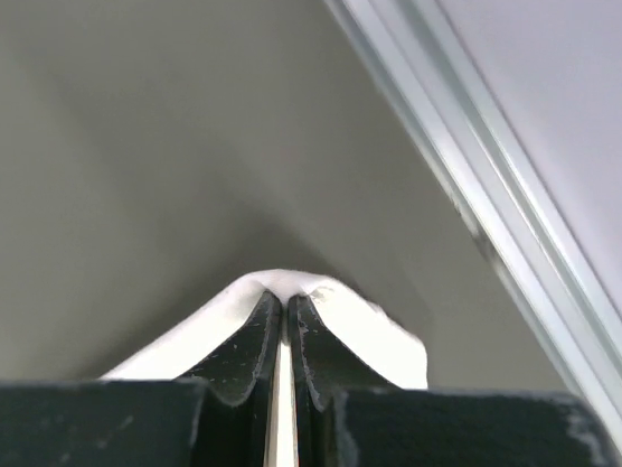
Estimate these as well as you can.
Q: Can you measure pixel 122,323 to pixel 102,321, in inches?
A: 0.3 in
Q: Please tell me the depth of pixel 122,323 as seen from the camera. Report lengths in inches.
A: 7.1 in
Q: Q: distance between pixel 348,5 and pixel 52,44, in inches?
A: 4.6 in
